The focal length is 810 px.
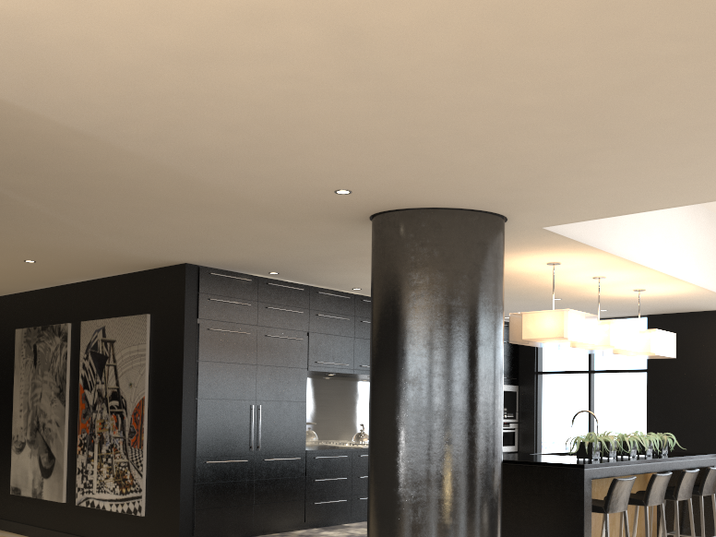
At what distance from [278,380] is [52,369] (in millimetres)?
2545

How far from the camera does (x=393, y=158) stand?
4.31 metres

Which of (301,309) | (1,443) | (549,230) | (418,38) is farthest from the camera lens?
(1,443)

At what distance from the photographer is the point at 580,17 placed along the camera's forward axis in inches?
112

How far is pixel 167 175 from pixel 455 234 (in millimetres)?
1828

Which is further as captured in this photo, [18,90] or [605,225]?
[605,225]

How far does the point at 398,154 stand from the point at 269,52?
4.20 feet

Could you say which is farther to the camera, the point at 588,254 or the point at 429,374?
the point at 588,254

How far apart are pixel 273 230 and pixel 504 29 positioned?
3.30m

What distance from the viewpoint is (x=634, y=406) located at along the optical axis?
34.4ft

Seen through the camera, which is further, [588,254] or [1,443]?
[1,443]

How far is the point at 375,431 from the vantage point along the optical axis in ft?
17.1

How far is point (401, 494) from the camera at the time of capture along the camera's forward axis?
5019 mm

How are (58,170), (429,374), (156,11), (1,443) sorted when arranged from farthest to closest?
(1,443) → (429,374) → (58,170) → (156,11)

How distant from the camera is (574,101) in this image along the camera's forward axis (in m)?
3.54

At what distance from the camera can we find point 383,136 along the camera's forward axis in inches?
157

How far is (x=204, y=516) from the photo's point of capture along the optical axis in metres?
7.08

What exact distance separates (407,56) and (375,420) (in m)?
2.72

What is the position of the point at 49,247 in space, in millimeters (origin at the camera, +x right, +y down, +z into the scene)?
(-2539, -170, 6710)

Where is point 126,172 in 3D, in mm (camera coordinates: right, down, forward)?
(-1283, -529, 4596)

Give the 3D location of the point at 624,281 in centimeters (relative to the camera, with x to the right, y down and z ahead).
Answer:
(257, 14, 802)

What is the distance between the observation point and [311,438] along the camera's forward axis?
9.19 metres

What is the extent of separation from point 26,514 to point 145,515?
88.9 inches
